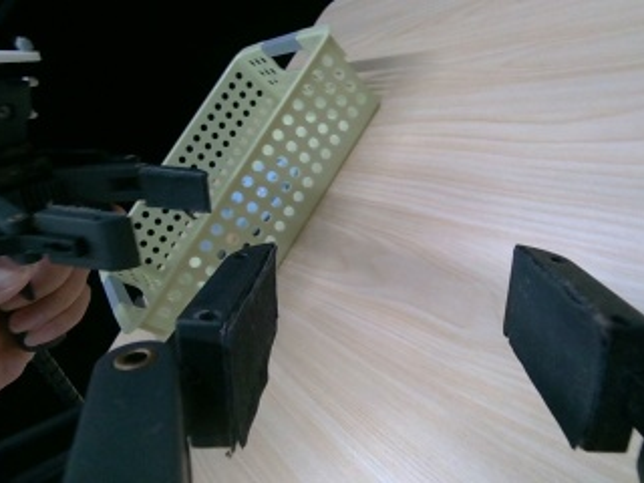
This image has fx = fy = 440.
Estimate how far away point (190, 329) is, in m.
0.067
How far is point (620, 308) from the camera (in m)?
0.071
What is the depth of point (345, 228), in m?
0.350
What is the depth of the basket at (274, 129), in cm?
34.8
